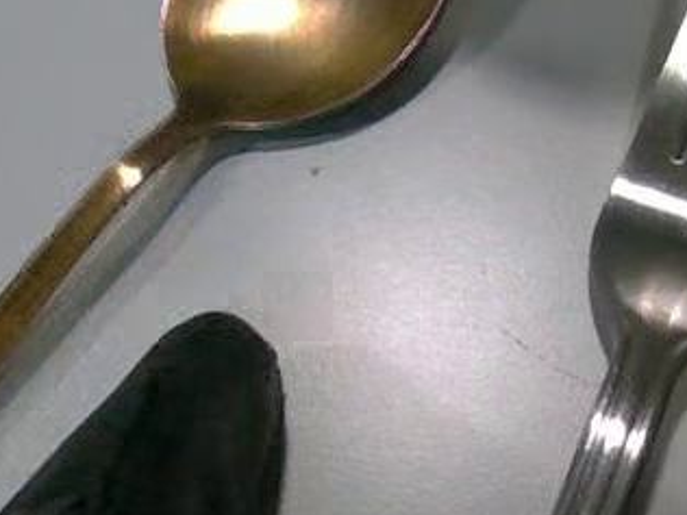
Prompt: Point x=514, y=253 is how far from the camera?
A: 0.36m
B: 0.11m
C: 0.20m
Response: B

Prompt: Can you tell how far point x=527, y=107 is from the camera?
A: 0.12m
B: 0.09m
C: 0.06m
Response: A

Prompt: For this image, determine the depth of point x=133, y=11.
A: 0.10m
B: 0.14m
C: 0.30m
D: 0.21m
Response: B

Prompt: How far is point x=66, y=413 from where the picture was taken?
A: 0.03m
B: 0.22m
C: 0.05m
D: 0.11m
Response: D

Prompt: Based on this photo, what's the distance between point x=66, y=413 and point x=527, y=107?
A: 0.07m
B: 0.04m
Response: A

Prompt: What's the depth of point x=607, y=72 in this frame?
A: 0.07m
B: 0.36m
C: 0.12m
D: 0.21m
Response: C

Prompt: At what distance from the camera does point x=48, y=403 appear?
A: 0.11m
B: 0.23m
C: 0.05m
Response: A

